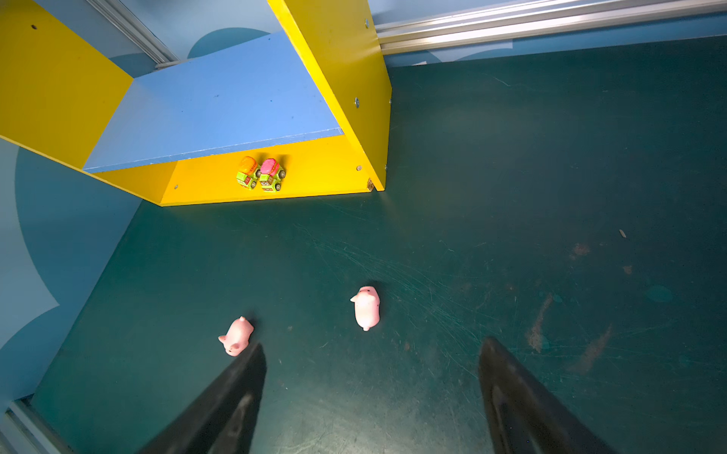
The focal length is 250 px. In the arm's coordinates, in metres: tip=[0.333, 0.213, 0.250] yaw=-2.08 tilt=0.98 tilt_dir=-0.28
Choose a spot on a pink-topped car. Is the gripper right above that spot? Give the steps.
Pink-topped car: pixel (271, 173)
Where the gripper would land: (428, 349)
Offset right in the image: about -0.226 m
Offset up in the image: about 0.251 m
Image right, in the arm's axes = (cos(yaw), sin(yaw)) = (cos(-2.08), sin(-2.08)) = (-0.487, -0.873)
Image up, in the arm's axes = (-sin(yaw), cos(yaw)) = (0.873, -0.487)
Move = offset right * image right + offset up * image up = -0.226 * (-0.487, -0.873) + 0.251 * (0.873, -0.487) = (0.329, 0.075) m
New position = tip + move = (0.333, 0.213) + (0.329, 0.075) = (0.662, 0.288) m
Distance to move = sqrt(0.329^2 + 0.075^2) = 0.337 m
Lined up (within 0.02 m)? 0.337 >= 0.02, so no
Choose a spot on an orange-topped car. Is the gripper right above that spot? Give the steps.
Orange-topped car: pixel (248, 173)
Where the gripper would land: (428, 349)
Offset right in the image: about -0.277 m
Offset up in the image: about 0.264 m
Image right, in the arm's axes = (cos(yaw), sin(yaw)) = (cos(-2.08), sin(-2.08)) = (-0.487, -0.873)
Image up, in the arm's axes = (-sin(yaw), cos(yaw)) = (0.873, -0.487)
Move = offset right * image right + offset up * image up = -0.277 * (-0.487, -0.873) + 0.264 * (0.873, -0.487) = (0.365, 0.113) m
New position = tip + move = (0.333, 0.213) + (0.365, 0.113) = (0.698, 0.326) m
Distance to move = sqrt(0.365^2 + 0.113^2) = 0.382 m
Lined up (within 0.02 m)? 0.382 >= 0.02, so no
